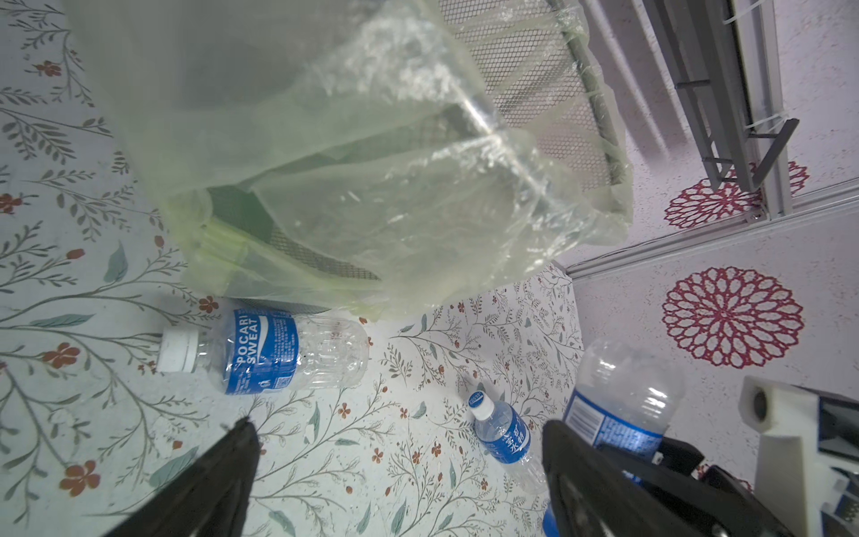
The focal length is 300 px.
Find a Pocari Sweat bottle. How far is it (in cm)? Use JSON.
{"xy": [274, 351], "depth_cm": 23.1}
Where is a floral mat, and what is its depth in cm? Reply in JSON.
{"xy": [418, 354], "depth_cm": 40.1}
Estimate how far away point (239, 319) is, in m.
0.228
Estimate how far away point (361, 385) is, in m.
0.336
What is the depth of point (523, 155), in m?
0.085
